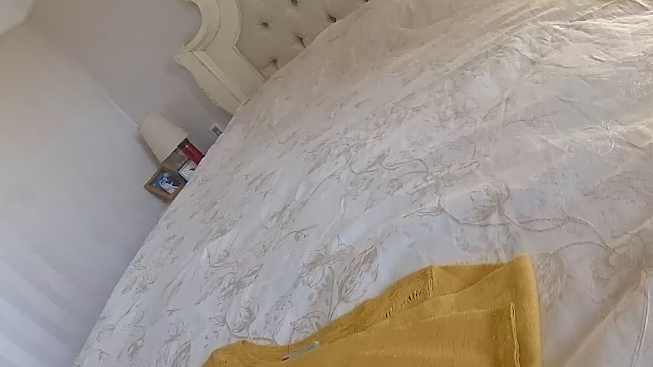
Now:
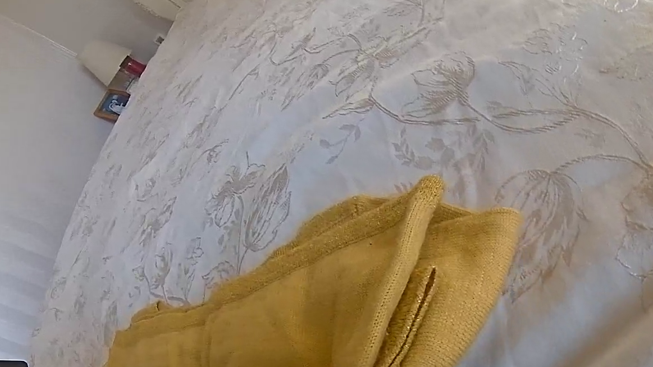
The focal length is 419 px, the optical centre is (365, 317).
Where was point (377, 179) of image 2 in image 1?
[444, 258]
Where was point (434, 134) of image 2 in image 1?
[482, 232]
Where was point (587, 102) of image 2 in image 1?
[575, 213]
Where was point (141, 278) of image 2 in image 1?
[221, 324]
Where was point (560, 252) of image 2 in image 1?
[556, 295]
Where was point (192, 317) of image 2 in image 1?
[278, 352]
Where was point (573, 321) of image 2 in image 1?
[563, 327]
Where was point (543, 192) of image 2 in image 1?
[547, 264]
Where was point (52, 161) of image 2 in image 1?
[100, 220]
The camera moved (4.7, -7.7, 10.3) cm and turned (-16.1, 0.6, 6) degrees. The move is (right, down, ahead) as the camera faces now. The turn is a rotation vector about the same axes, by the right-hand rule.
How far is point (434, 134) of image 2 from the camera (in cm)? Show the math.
In image 1: (482, 232)
Lens distortion: too large to triangulate
Estimated depth ≈ 20.2 cm
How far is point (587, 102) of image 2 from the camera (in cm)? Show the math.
In image 1: (575, 213)
Lens distortion: too large to triangulate
Estimated depth ≈ 14.8 cm
